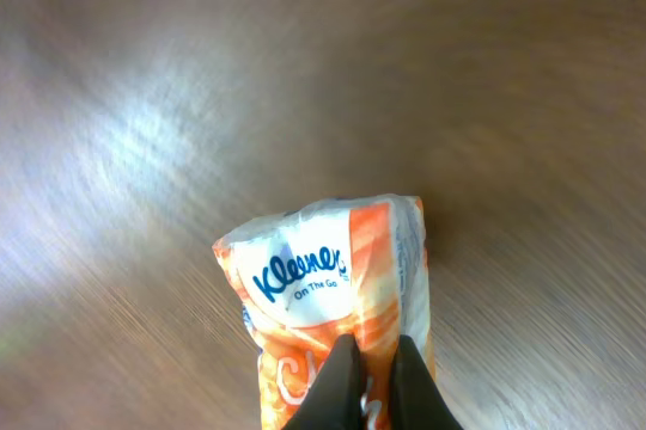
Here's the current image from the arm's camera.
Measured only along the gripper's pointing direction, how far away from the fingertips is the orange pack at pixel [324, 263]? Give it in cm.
0.7 cm

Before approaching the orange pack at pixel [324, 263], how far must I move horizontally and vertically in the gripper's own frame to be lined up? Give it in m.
left: 0.011 m / up: 0.022 m

